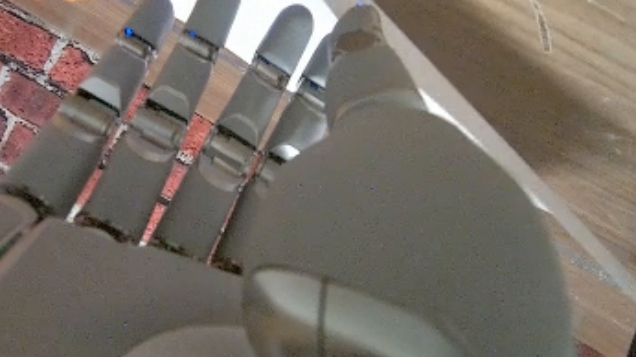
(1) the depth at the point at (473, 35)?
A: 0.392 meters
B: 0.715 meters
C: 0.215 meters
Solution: C: 0.215 meters
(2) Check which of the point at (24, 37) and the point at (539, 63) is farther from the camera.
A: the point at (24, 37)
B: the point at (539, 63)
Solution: A: the point at (24, 37)
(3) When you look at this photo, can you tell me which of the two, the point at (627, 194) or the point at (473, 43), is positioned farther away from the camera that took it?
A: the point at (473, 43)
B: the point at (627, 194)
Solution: B: the point at (627, 194)
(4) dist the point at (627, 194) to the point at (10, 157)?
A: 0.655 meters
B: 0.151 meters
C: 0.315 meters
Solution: A: 0.655 meters
